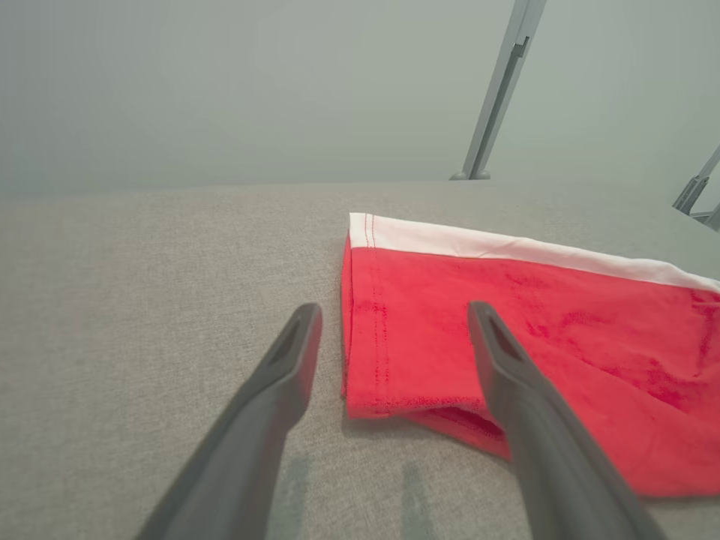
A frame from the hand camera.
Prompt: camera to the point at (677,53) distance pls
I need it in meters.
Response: 0.748 m

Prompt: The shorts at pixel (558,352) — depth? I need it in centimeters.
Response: 19.3 cm

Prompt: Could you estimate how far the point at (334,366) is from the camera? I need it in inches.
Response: 7.6 in

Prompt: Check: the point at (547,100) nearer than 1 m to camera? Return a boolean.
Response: true

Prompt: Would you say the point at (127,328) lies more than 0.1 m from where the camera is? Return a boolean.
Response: true

